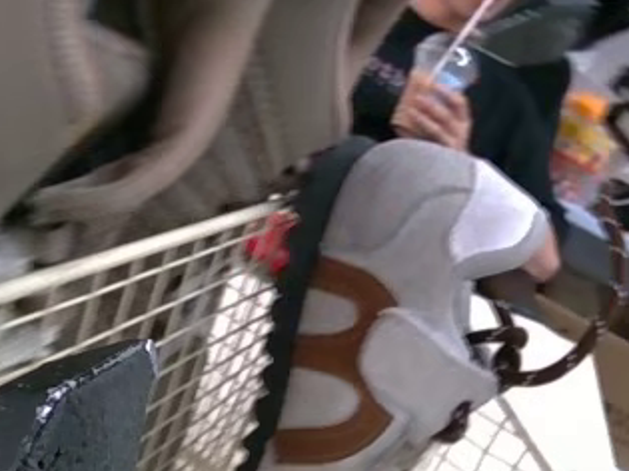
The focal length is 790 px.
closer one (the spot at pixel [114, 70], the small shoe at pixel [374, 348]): spot at pixel [114, 70]
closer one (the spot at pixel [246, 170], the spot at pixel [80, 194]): spot at pixel [80, 194]
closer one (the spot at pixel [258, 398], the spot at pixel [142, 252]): spot at pixel [142, 252]
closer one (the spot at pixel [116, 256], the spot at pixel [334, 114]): spot at pixel [116, 256]
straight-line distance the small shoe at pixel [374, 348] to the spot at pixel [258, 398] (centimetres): 4.5
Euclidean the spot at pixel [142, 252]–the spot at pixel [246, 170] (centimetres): 5.2
